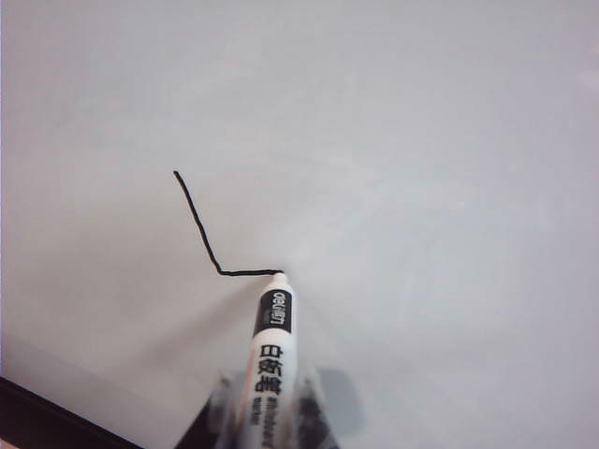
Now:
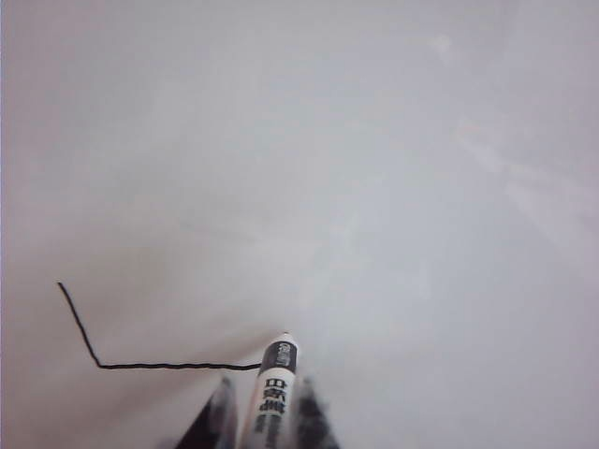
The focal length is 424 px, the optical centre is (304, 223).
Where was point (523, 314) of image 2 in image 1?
out of view
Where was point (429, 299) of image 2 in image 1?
out of view
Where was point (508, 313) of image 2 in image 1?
out of view
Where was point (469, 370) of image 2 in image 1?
out of view
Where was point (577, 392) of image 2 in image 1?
out of view
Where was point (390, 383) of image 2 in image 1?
out of view
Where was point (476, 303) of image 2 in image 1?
out of view
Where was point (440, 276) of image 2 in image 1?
out of view
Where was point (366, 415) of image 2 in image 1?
[561, 342]
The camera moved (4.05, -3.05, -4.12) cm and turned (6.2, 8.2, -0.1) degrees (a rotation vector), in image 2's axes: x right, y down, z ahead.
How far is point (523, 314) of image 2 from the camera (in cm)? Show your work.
Match in image 1: out of view, so can't triangulate
Depth by eye ~ 17.2 cm
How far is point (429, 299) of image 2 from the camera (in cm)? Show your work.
Match in image 1: out of view, so can't triangulate
Depth by eye ~ 17.8 cm
